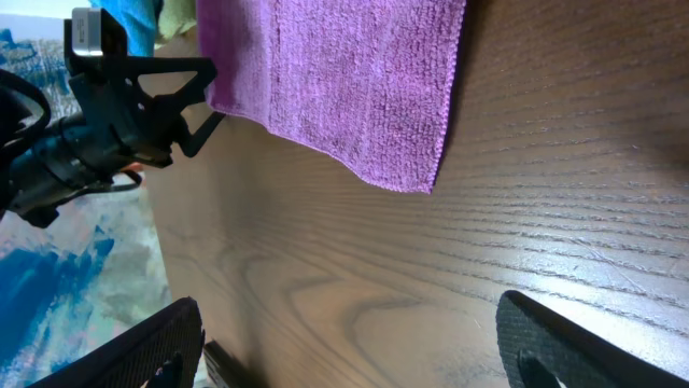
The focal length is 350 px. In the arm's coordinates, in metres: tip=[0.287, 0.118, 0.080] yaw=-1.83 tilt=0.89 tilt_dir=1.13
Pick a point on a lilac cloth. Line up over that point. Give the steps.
Lilac cloth: at (336, 68)
Spot straight below the gripper: (509, 235)
Offset right in the picture ≈ -0.120 m
Offset up in the picture ≈ 0.073 m
Picture right, in the arm's axes = (cos(yaw), sin(yaw)) = (cos(-1.83), sin(-1.83)) = (-0.256, -0.967)
Picture up, in the arm's axes = (-sin(yaw), cos(yaw)) = (0.967, -0.256)
Move = offset right · picture right + offset up · picture up = -0.120 · (-0.256, -0.967) + 0.073 · (0.967, -0.256) = (0.101, 0.097) m
Goal = tip + move = (0.287, 0.118) + (0.101, 0.097) = (0.388, 0.215) m
Distance to move = √(0.101² + 0.097²) = 0.140 m
Lined up to begin with (within 0.02 m)? 0.140 ≥ 0.02, so no
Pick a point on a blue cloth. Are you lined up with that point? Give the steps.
Blue cloth: at (135, 19)
Spot straight below the gripper: (509, 235)
Offset right in the picture ≈ -0.413 m
Offset up in the picture ≈ 0.135 m
Picture right, in the arm's axes = (cos(yaw), sin(yaw)) = (cos(-1.83), sin(-1.83)) = (-0.256, -0.967)
Picture up, in the arm's axes = (-sin(yaw), cos(yaw)) = (0.967, -0.256)
Move = offset right · picture right + offset up · picture up = -0.413 · (-0.256, -0.967) + 0.135 · (0.967, -0.256) = (0.236, 0.365) m
Goal = tip + move = (0.287, 0.118) + (0.236, 0.365) = (0.523, 0.483) m
Distance to move = √(0.236² + 0.365²) = 0.435 m
Lined up (within 0.02 m)? 0.435 ≥ 0.02, so no
